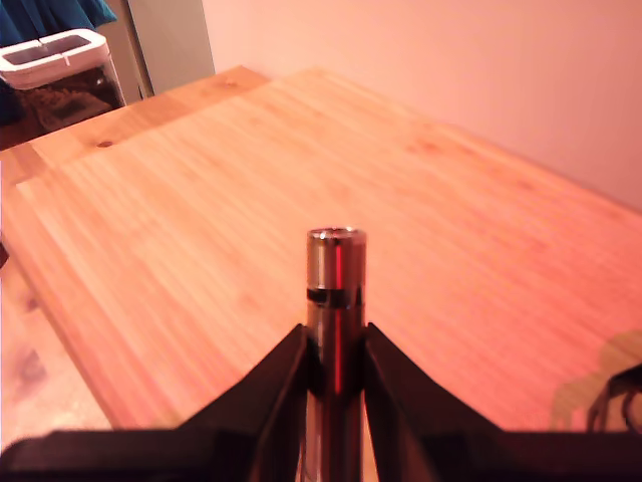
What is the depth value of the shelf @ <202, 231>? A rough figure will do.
approx. 10 inches
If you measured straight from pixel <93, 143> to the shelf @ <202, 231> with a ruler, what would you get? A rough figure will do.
approx. 16 inches
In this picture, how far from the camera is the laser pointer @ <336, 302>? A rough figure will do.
approx. 5 inches
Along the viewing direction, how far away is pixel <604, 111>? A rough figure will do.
approx. 14 inches
